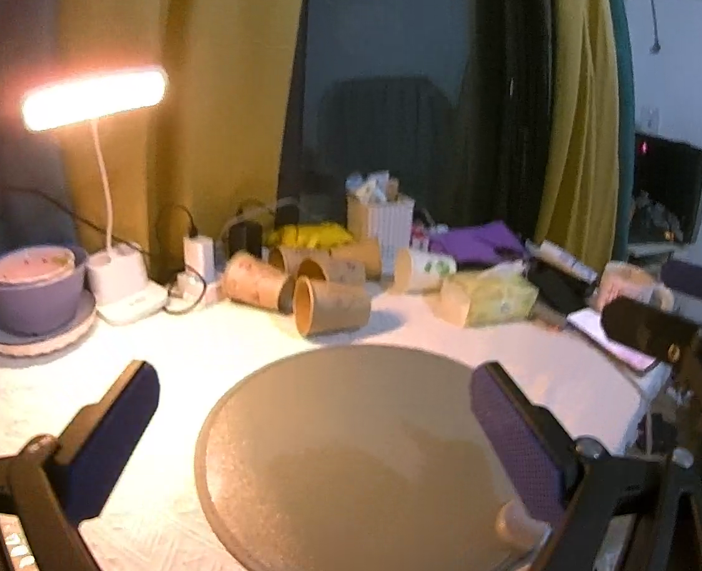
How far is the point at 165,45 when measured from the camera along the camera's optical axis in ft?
1.34

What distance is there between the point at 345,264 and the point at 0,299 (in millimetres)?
460

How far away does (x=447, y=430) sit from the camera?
13.04 inches

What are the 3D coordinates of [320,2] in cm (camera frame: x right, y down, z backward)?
(-4.7, -57.6, -62.6)

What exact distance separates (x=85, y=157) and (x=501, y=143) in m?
1.15

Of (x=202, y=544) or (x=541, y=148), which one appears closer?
(x=202, y=544)

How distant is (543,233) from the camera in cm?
114.7

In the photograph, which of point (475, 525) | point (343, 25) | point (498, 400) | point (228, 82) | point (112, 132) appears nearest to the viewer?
point (498, 400)

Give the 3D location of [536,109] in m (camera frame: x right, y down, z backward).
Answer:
(0.618, -0.554, -1.043)

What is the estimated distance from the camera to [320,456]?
294mm

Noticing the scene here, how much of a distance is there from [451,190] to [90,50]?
108.9 centimetres

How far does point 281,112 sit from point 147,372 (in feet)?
1.79

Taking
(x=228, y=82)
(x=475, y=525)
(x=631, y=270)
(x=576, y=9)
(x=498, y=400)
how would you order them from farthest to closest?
(x=576, y=9), (x=631, y=270), (x=228, y=82), (x=475, y=525), (x=498, y=400)

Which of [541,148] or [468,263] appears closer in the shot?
[468,263]

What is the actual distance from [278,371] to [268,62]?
43.7 centimetres

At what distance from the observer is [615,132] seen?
95.5 cm

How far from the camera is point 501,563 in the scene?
0.20 metres

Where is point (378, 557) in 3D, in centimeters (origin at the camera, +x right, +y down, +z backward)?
(2.3, 18.4, -21.0)

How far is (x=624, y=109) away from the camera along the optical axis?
92.4cm

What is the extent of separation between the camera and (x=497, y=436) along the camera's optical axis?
0.319ft

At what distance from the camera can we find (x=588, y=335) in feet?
1.58

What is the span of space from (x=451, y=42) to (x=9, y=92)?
43.85 inches

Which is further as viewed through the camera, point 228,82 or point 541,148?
point 541,148
